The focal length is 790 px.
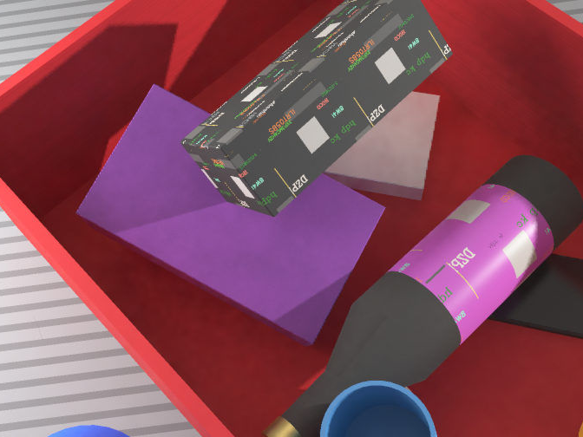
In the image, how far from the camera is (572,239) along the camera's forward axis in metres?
0.699

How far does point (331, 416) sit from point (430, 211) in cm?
27.5

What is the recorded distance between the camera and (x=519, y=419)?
0.631 m

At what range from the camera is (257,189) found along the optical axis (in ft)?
1.704

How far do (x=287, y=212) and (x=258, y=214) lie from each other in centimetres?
2.2

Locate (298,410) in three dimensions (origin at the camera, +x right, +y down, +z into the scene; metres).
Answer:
(0.005, 0.133, 0.546)

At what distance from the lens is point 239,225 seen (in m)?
0.607

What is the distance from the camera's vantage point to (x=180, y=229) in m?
0.604

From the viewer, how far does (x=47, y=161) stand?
2.242 ft

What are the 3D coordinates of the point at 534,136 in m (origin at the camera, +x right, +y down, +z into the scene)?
(0.218, -0.073, 0.715)

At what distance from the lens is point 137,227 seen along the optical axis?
0.602m

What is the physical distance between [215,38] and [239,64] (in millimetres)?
60

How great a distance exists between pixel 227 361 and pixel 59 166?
0.759ft

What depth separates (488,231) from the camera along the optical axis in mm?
590

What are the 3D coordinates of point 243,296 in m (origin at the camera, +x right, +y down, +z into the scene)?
(-0.037, 0.060, 0.598)

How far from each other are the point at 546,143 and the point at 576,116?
2.24 inches

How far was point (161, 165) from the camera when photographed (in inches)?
24.10
